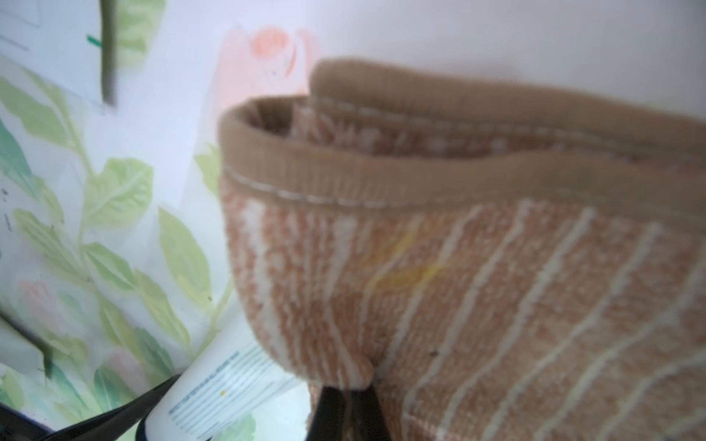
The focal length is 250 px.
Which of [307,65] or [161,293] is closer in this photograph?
[307,65]

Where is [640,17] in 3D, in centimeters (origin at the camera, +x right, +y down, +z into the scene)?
(6.9, -4.6, 5.8)

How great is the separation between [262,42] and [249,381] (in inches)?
5.30

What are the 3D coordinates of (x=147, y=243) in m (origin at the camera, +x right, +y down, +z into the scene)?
(-0.102, 0.008, 0.126)

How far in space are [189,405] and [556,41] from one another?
0.635ft

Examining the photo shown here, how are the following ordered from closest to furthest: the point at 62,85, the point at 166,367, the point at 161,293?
the point at 62,85 < the point at 161,293 < the point at 166,367

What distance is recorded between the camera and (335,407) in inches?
2.74

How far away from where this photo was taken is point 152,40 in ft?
0.300

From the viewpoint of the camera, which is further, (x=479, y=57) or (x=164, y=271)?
(x=164, y=271)

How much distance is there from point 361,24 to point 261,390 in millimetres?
149

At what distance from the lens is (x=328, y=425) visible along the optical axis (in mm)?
64

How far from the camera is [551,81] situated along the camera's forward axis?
6.5cm

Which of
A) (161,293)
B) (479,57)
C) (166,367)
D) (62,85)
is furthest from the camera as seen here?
(166,367)

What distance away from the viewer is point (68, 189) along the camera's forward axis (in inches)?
5.03

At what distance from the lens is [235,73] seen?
0.088 metres

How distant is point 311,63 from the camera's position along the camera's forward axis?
0.080m

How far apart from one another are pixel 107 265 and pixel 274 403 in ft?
0.393

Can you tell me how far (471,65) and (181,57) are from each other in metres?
0.100

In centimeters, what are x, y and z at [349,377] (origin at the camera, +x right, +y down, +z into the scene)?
(0.1, 4.7, 8.3)

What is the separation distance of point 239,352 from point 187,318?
0.136 feet

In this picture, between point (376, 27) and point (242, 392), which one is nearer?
point (376, 27)

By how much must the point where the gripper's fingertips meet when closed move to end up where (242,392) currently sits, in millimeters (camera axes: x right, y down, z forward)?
(-52, 25, 25)

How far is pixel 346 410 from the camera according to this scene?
75 millimetres

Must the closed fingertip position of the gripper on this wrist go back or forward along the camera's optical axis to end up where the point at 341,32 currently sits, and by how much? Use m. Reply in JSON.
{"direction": "back", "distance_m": 0.020}

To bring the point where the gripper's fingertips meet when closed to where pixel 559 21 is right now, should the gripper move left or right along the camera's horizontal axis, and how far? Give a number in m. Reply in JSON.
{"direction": "right", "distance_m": 0.052}

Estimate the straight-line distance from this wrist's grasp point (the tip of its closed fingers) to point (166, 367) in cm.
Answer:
13.6

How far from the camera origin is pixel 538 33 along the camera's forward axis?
64 millimetres
